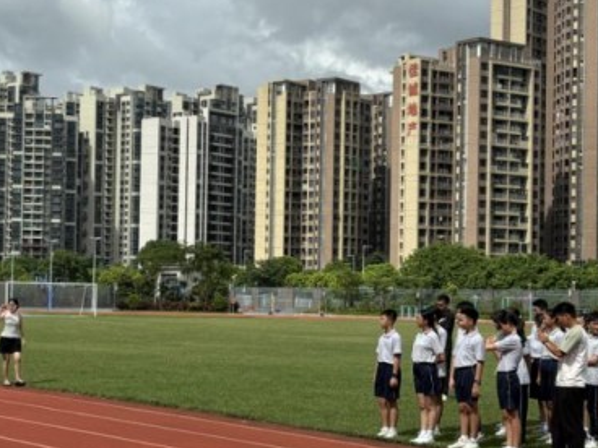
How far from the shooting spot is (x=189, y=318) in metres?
68.6

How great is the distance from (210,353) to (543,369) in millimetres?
19247

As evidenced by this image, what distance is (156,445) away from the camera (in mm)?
13319

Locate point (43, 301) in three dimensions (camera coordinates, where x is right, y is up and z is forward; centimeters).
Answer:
(-1666, -504, 7631)

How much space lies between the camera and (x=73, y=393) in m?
19.4

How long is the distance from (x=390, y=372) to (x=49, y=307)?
6338 centimetres

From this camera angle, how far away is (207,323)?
59547 mm

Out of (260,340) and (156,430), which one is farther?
(260,340)

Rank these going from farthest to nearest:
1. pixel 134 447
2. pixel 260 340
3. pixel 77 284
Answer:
pixel 77 284 → pixel 260 340 → pixel 134 447

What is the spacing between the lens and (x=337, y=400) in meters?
19.3

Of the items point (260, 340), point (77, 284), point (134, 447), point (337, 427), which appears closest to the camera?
point (134, 447)

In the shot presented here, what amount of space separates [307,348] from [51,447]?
2368 cm

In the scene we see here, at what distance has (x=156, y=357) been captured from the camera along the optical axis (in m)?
29.4

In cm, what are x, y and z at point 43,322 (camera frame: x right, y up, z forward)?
(-1190, -459, 5450)

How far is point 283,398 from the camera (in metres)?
19.3

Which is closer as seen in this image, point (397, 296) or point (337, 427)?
point (337, 427)

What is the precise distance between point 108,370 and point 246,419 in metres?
8.52

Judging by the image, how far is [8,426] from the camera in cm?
1463

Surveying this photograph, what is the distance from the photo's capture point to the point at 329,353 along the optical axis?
33.7 meters

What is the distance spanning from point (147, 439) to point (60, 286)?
6534 cm

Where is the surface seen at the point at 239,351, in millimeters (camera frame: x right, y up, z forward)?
(-1677, -3600, 33481)

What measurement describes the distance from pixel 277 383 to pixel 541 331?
9.41m
